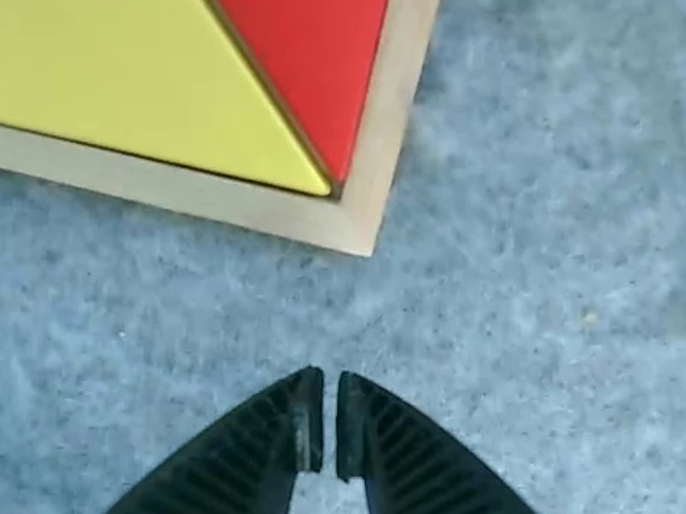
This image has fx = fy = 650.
Operator: Distance of the surface at (16,411) from the lens, in metres? Answer in a sentence.
Robot: The surface at (16,411) lies at roughly 0.173 m from the camera.
Operator: Work out how far the surface at (324,218) is from the surface at (126,147). (in metres) Answer in a sentence.
Robot: Going straight from the surface at (324,218) to the surface at (126,147) covers 0.044 m.
Operator: Give an estimate of the distance between the surface at (133,89) and the surface at (296,389). (in metres) Answer in a sentence.
Robot: The straight-line distance between the surface at (133,89) and the surface at (296,389) is 0.070 m.
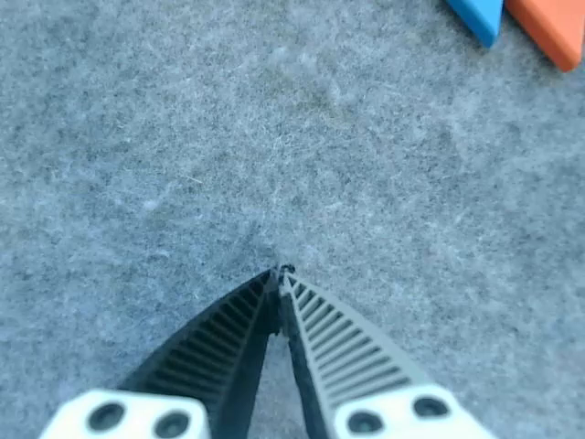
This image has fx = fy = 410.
Operator: Distance of the surface at (427,329) from the lens, in metres? Answer in a sentence.
Robot: The surface at (427,329) lies at roughly 0.128 m from the camera.
Operator: Work out how far the surface at (349,288) is from the surface at (358,48). (in metres) Answer in a sentence.
Robot: Going straight from the surface at (349,288) to the surface at (358,48) covers 0.078 m.
Operator: Give an estimate of the distance between the surface at (355,73) and the surface at (79,388). (in metres) Answer in a sentence.
Robot: The straight-line distance between the surface at (355,73) and the surface at (79,388) is 0.136 m.
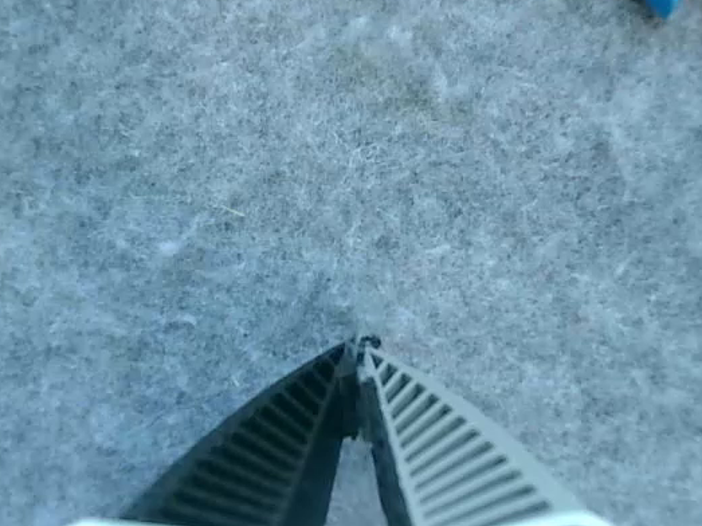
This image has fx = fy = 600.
Operator: Distance of the surface at (591,6) from the lens, in metres? Answer in a sentence.
Robot: The surface at (591,6) lies at roughly 0.134 m from the camera.
Operator: Work out how far the surface at (55,334) is from the surface at (438,73). (in metres) Answer in a sentence.
Robot: Going straight from the surface at (55,334) to the surface at (438,73) covers 0.104 m.
Operator: Give an estimate of the distance between the surface at (474,239) and the surface at (591,6). (in metres) Answer in a sentence.
Robot: The straight-line distance between the surface at (474,239) and the surface at (591,6) is 0.058 m.
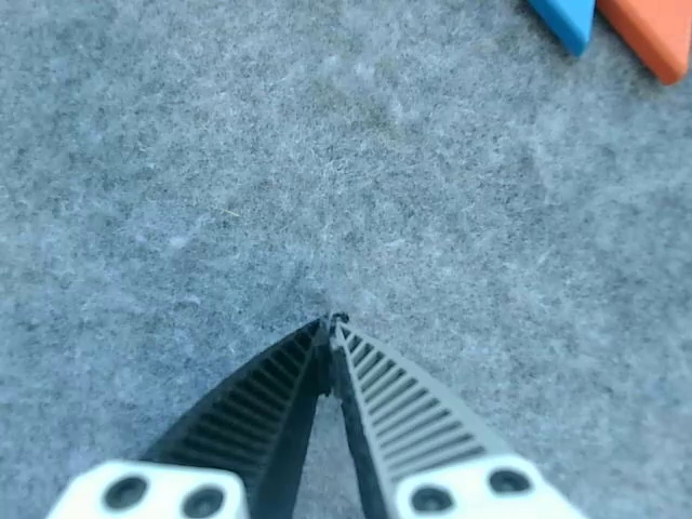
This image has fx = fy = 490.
Operator: Distance of the surface at (194,401) from the lens, in metres? Answer in a sentence.
Robot: The surface at (194,401) lies at roughly 0.133 m from the camera.
Operator: Work out how far the surface at (266,120) is from the surface at (128,469). (in metres) Answer in a sentence.
Robot: Going straight from the surface at (266,120) to the surface at (128,469) covers 0.097 m.
Operator: Give an estimate of the distance between the surface at (267,380) and the surface at (273,132). (in metres) Answer in a sentence.
Robot: The straight-line distance between the surface at (267,380) and the surface at (273,132) is 0.070 m.
